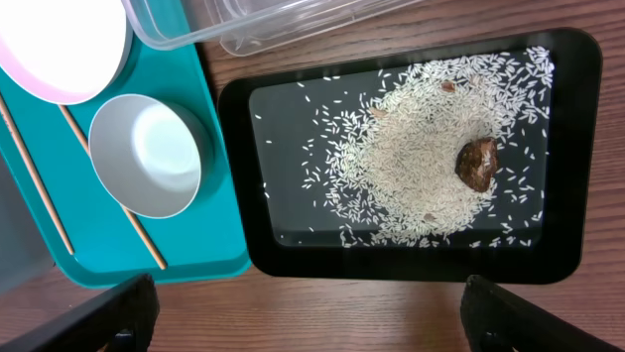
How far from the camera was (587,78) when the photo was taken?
0.211 m

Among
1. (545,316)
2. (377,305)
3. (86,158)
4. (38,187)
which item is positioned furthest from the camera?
(38,187)

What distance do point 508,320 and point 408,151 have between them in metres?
0.216

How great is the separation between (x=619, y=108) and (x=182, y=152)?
1.228 ft

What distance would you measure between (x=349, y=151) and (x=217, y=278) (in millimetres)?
209

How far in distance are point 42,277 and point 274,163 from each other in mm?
420

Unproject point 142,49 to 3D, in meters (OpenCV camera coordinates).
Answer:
(-0.168, -0.125, 0.312)

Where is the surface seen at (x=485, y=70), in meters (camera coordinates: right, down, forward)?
(0.134, -0.081, 0.249)

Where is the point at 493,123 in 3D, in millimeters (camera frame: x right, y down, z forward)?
(145, -42, 258)

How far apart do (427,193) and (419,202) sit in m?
0.011

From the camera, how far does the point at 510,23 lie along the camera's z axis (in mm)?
238

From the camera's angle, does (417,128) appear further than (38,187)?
No

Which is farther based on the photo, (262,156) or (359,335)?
(359,335)

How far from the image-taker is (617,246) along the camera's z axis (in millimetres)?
269

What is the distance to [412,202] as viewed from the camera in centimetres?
29.4

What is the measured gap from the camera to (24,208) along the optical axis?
1.372 feet

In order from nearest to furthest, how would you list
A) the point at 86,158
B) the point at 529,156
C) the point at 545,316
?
1. the point at 545,316
2. the point at 529,156
3. the point at 86,158

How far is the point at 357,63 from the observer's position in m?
0.268

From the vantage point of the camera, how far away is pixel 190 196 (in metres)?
0.312

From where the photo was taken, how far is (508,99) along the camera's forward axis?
25.1 cm

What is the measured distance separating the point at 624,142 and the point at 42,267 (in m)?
0.646

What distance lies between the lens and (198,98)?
314 mm
